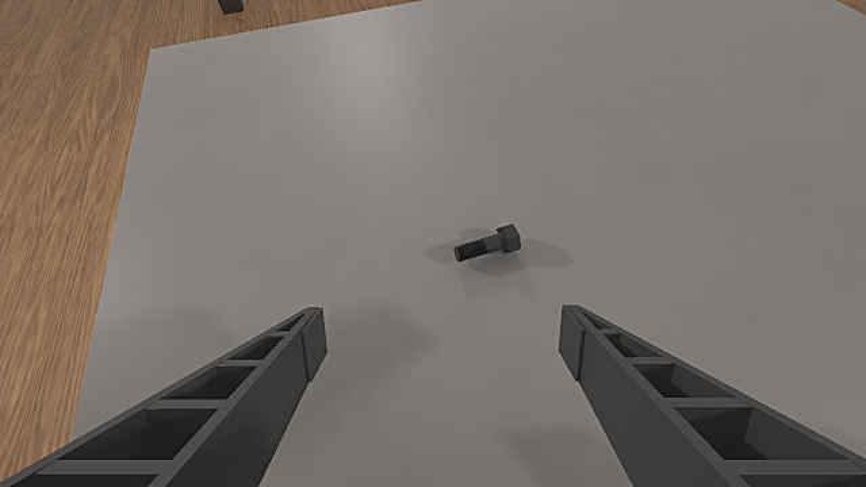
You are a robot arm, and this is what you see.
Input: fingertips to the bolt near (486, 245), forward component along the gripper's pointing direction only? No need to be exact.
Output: 5 cm
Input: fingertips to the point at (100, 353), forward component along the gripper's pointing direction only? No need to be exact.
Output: 3 cm
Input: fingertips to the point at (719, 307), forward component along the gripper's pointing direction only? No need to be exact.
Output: 4 cm
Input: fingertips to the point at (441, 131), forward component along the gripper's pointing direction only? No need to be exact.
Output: 13 cm
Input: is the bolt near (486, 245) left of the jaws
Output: No
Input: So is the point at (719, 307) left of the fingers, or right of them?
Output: Right
